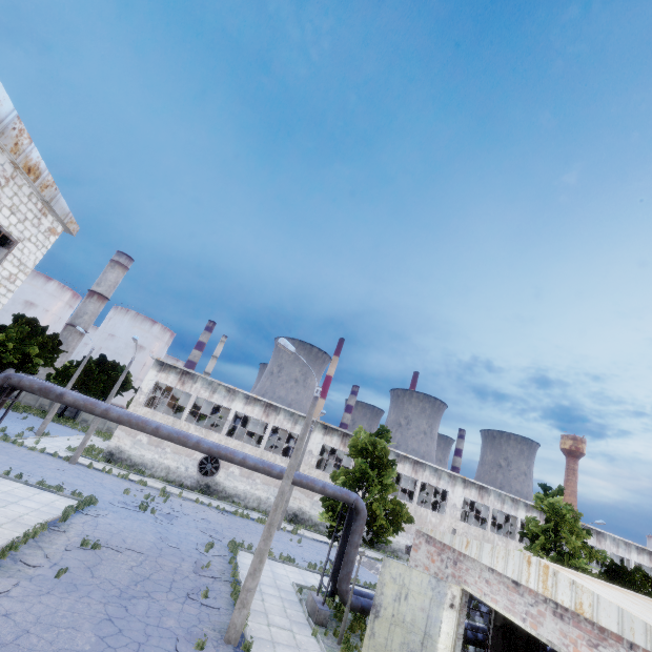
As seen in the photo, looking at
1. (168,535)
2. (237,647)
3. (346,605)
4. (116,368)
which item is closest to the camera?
(237,647)

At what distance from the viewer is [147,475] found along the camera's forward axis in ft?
99.5

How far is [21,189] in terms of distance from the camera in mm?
10793

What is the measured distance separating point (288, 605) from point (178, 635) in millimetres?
6588

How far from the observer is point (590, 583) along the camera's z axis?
29.1 feet

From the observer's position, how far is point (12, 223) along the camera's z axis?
1100cm

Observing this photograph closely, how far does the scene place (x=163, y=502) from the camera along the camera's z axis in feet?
79.9

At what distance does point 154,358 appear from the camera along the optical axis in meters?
33.4

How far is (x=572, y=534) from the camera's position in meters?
21.6

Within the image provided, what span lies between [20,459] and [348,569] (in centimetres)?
2253

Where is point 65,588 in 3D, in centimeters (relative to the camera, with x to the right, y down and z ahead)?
(-839, 849, 1099)

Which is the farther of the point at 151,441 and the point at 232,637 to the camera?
the point at 151,441

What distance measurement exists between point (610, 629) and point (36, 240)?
20.0 metres

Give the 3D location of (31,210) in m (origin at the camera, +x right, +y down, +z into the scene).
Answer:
(-9.99, -3.89, 11.50)

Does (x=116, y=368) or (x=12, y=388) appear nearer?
(x=12, y=388)

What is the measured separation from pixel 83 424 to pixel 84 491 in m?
31.8

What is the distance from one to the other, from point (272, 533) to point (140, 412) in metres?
25.0

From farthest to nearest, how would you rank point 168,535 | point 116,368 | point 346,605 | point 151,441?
point 116,368, point 151,441, point 168,535, point 346,605

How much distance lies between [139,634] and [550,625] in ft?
37.9

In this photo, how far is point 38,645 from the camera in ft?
27.7

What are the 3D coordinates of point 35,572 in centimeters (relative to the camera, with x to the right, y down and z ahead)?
(-957, 815, 1123)

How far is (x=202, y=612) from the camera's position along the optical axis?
40.7 ft

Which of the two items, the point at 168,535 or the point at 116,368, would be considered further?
the point at 116,368
